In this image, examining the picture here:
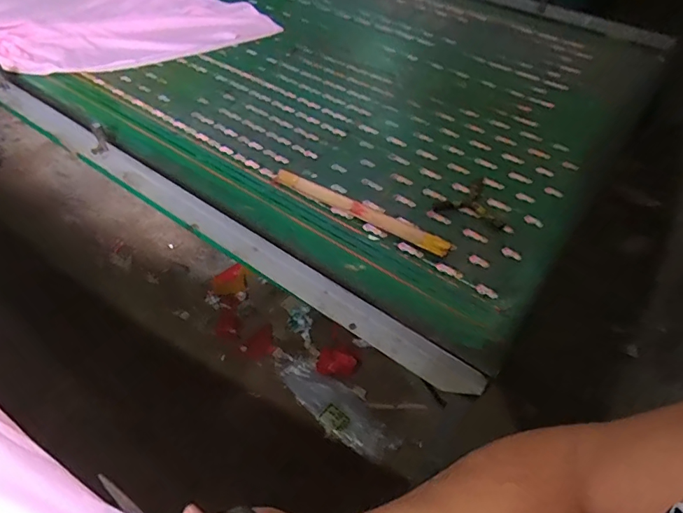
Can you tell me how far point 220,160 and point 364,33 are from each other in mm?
617

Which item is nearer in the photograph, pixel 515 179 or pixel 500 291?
pixel 500 291

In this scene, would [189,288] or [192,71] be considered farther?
[189,288]

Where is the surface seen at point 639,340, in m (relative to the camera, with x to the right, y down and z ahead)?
(1.061, 0.300, 1.628)

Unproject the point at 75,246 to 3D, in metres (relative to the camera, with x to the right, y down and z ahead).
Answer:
(-1.063, -0.041, 1.833)

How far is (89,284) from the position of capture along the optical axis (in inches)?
69.10

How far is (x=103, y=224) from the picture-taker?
1914mm

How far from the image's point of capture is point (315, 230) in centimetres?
82.8

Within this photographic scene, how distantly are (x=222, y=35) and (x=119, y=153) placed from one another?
521 millimetres

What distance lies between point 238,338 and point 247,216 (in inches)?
35.60

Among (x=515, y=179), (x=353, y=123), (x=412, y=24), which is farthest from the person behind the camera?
(x=412, y=24)

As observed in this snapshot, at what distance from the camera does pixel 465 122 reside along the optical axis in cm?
102.8

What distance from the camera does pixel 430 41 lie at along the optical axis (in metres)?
1.218

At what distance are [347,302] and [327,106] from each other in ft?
1.801

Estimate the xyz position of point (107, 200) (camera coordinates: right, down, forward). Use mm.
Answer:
(-1052, -253, 2058)

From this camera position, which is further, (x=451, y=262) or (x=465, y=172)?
(x=465, y=172)

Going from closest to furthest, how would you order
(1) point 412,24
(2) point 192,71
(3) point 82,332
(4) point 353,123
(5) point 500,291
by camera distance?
(5) point 500,291 < (4) point 353,123 < (2) point 192,71 < (1) point 412,24 < (3) point 82,332

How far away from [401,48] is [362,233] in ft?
2.174

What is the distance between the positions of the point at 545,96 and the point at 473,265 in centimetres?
57.9

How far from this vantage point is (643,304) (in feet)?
5.231

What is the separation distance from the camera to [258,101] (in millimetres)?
1078

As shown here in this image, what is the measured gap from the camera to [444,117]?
3.396 ft

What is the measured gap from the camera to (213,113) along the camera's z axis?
3.427ft
